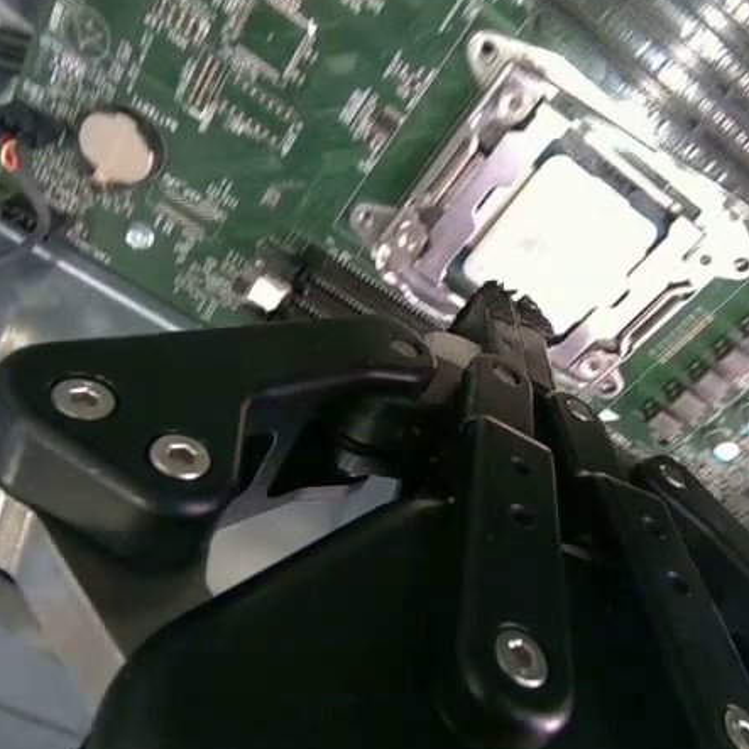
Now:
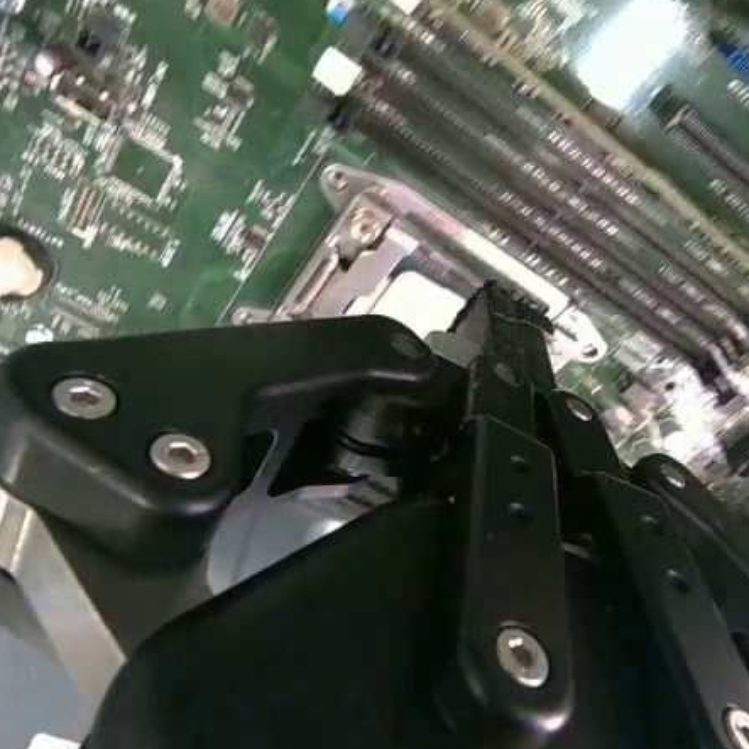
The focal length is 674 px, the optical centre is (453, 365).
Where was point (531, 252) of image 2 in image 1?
[691, 141]
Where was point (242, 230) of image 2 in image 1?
[373, 112]
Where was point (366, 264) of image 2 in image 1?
[509, 149]
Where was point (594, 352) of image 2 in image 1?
[746, 266]
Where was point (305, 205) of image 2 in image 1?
[446, 81]
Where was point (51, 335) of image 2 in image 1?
[152, 236]
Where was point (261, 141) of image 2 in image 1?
[406, 2]
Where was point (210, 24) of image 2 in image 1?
out of view
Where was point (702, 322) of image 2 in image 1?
out of view
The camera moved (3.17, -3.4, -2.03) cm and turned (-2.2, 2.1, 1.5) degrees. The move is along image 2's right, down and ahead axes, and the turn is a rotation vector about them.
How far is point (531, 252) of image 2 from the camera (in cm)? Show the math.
In image 1: (691, 141)
Lens distortion: small
With the camera's turn undone = (691, 141) rotated by (2.2, -2.1, -1.5) degrees = (660, 109)
Disparity in y = 109 - 252 = -143 px
Pixels from centre = 109 - 365 = -256 px
Depth = (focal length * move down - pixels from centre * move ahead) / disparity = (674 * (-3.4) - (-256) * (-2.03)) / (-143) = (-2291.6 - 519.68) / (-143) = -2811.28 / (-143) = 19.7 cm
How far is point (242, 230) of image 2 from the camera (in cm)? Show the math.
In image 1: (373, 112)
Lens distortion: small
With the camera's turn undone = (373, 112) rotated by (2.2, -2.1, -1.5) degrees = (339, 83)
Disparity in y = 83 - 230 = -147 px
Pixels from centre = 83 - 365 = -282 px
Depth = (focal length * move down - pixels from centre * move ahead) / disparity = (674 * (-3.4) - (-282) * (-2.03)) / (-147) = (-2291.6 - 572.46) / (-147) = -2864.06 / (-147) = 19.5 cm
